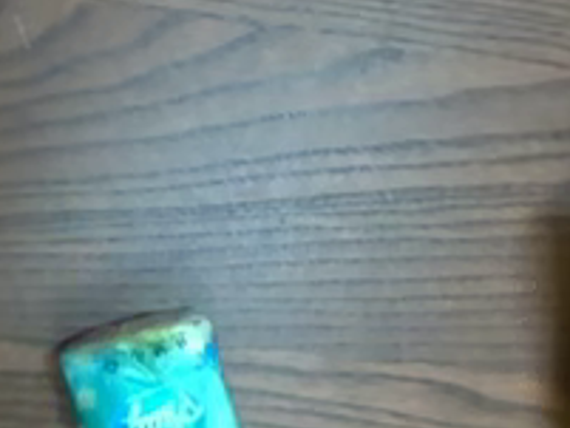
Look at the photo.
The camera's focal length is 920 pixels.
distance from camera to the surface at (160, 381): 12 in.
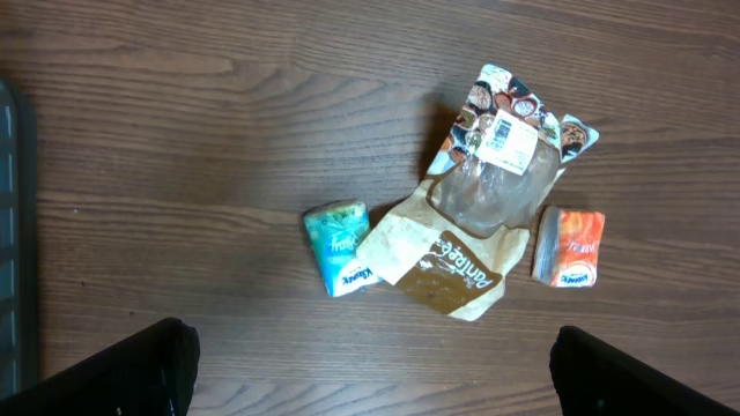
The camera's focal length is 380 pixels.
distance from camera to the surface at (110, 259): 12 in.
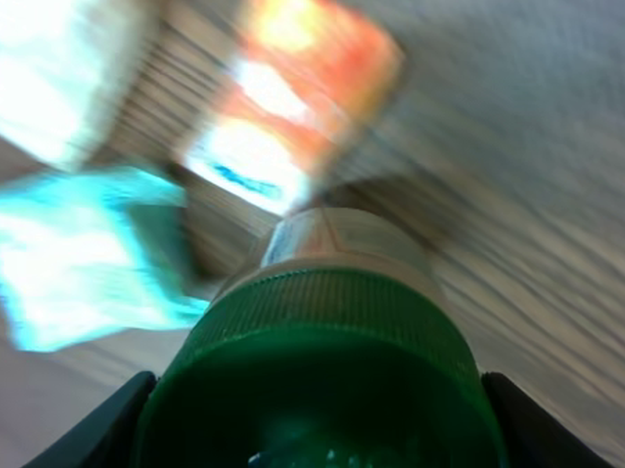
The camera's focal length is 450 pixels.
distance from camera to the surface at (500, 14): 6 in.
